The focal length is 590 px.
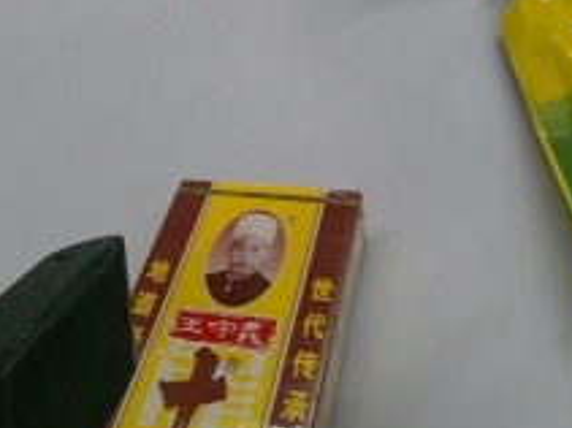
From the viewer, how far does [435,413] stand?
15.4 centimetres

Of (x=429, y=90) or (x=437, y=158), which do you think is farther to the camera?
(x=429, y=90)

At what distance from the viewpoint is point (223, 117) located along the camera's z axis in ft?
0.794

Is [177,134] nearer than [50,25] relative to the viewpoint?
Yes

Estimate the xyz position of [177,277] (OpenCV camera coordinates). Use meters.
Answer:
(-0.030, 0.018, 0.166)

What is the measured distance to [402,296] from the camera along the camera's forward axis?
0.582ft

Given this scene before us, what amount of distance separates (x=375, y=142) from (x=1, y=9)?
23.3 centimetres

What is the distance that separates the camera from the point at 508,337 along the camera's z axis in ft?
0.536

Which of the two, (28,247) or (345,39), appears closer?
(28,247)

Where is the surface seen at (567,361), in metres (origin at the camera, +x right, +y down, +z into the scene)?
(0.077, 0.040, 0.156)

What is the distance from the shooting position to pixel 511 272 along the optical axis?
17.6 cm

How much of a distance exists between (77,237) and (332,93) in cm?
11.3

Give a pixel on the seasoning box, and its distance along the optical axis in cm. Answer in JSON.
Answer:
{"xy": [229, 380], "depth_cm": 14.4}

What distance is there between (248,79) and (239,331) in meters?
0.136

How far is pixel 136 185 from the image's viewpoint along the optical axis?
226mm

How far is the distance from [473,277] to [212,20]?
0.603 ft

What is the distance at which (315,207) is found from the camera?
174mm

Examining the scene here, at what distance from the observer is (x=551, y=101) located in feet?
0.649
